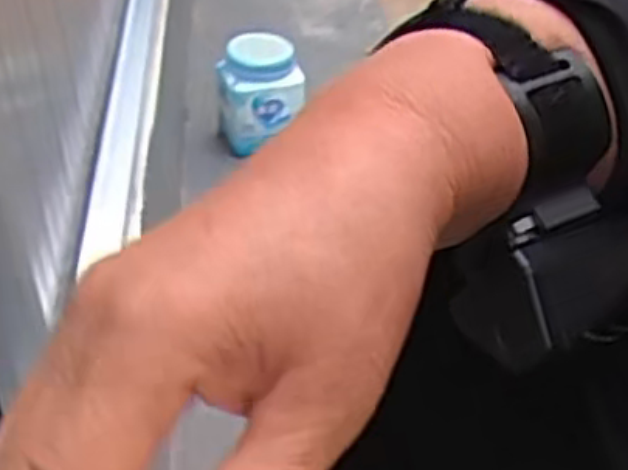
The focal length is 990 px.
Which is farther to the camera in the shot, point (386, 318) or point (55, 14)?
point (55, 14)

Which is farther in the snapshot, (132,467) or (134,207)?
(134,207)

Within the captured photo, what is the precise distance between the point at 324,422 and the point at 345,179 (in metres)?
0.06

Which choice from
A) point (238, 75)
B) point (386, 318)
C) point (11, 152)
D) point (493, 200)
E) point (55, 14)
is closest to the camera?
point (386, 318)

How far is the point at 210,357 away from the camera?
200mm

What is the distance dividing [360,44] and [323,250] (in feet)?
4.13

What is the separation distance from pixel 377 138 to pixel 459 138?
2.4cm

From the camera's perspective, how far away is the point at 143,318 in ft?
0.66

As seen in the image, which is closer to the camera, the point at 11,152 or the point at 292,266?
the point at 292,266

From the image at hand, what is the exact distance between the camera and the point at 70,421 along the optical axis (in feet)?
0.66

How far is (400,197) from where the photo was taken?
0.23m

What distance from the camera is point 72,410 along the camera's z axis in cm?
20.2

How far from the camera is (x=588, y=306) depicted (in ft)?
0.95

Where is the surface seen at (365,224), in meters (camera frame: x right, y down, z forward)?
(0.011, -0.002, 0.220)

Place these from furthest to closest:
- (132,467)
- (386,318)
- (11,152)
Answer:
(11,152), (386,318), (132,467)

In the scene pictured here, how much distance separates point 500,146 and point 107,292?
0.374 ft

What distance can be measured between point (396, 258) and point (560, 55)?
103 mm

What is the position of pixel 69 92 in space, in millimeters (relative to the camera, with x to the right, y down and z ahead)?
(-202, -117, 809)

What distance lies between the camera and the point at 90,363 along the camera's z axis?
8.05 inches

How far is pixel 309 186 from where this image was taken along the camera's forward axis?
22.4 centimetres

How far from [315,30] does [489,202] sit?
1.17m

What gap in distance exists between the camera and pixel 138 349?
0.650 feet

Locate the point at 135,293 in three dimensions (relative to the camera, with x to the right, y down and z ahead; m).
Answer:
(-0.037, 0.012, 0.203)
